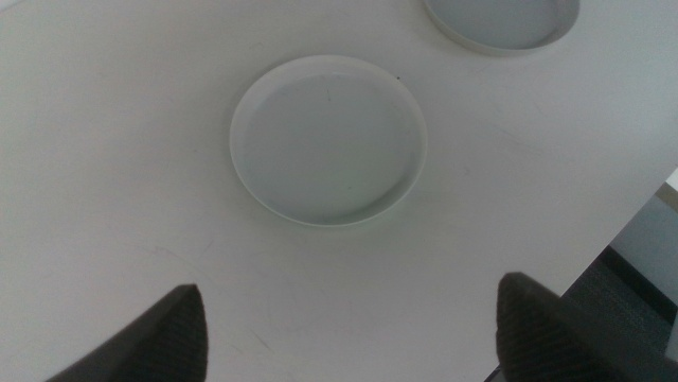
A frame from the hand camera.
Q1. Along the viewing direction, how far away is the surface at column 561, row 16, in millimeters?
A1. About 568 mm.

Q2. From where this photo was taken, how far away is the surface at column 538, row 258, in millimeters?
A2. About 432 mm.

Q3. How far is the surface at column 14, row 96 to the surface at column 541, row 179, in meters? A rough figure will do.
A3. About 0.53 m.

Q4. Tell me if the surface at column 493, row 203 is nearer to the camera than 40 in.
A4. Yes.

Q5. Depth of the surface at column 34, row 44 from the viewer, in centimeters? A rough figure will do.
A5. About 51 cm.

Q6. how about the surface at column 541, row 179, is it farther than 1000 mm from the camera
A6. No.

